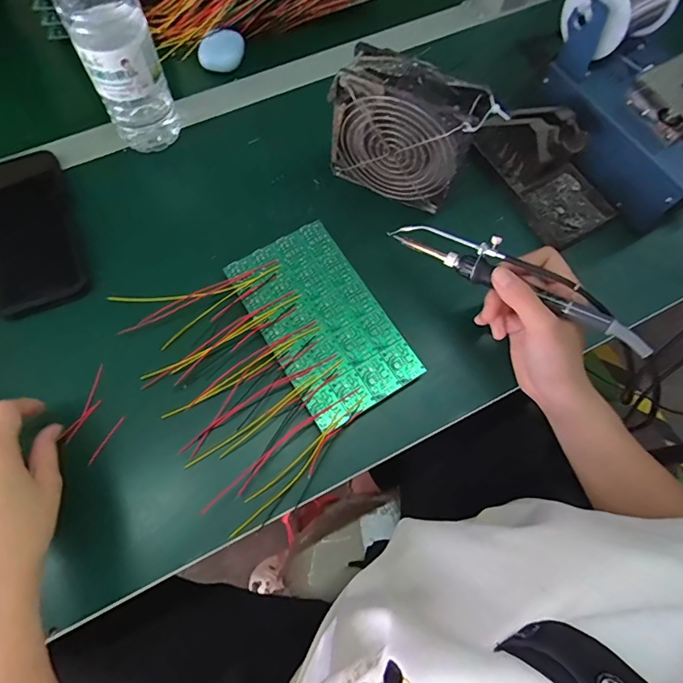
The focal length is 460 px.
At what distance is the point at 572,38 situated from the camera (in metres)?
0.42

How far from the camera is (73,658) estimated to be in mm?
429

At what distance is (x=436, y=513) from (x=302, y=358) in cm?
34.0

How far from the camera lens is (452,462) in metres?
0.59

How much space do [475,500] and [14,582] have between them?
0.49 metres

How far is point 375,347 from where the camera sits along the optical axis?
0.40 metres

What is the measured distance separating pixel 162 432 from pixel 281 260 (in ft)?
0.59

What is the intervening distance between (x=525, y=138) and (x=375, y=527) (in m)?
0.50

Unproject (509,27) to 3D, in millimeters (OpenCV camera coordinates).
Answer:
(195, -367, 527)

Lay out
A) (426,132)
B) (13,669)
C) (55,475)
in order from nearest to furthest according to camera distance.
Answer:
1. (13,669)
2. (55,475)
3. (426,132)

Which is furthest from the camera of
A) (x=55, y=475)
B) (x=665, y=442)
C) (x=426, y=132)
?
(x=665, y=442)

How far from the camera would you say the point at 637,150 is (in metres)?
0.41

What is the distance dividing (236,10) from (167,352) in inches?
15.77

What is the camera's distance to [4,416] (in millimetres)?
297

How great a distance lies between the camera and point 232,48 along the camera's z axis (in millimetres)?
509

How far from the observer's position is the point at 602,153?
1.422ft

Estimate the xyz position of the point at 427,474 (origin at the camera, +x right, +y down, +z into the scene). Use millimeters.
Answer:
(111, 172, 602)

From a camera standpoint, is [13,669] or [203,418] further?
[203,418]

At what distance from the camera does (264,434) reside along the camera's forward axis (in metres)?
0.37

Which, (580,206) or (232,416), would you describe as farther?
(580,206)

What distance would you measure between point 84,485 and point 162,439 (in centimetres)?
6.8

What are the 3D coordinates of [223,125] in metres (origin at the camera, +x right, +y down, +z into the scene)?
(-0.128, -0.233, 0.479)
